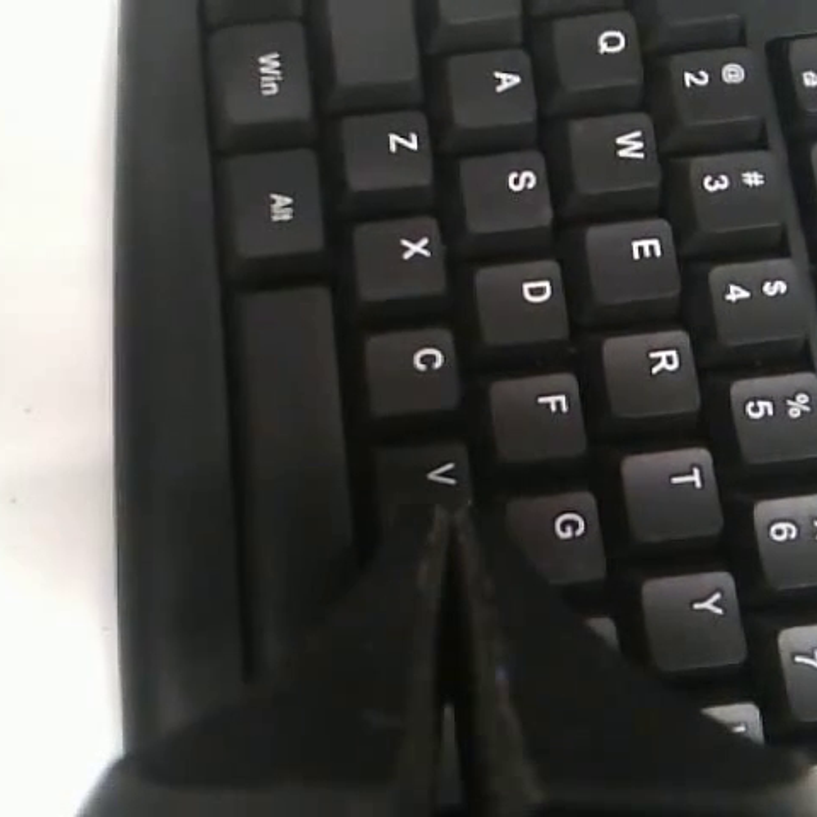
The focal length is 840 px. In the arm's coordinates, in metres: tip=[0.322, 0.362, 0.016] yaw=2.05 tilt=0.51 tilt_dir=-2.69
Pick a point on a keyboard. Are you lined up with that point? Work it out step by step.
Keyboard: pixel (611, 257)
Where the gripper would land: (447, 604)
Gap right in the picture: about 0.026 m
Gap up in the picture: about 0.056 m
Picture right, in the arm's axes = (cos(yaw), sin(yaw)) = (cos(2.05), sin(2.05)) = (-0.461, 0.887)
Picture up, in the arm's axes = (-sin(yaw), cos(yaw)) = (-0.887, -0.461)
Move = gap right * picture right + gap up * picture up = 0.026 * (-0.461, 0.887) + 0.056 * (-0.887, -0.461) = (-0.062, -0.003) m
Target = tip + move = (0.322, 0.362) + (-0.062, -0.003) = (0.260, 0.359) m
Distance to move = sqrt((-0.062)^2 + (-0.003)^2) = 0.062 m
Lined up (within 0.02 m)? 0.062 >= 0.02, so no
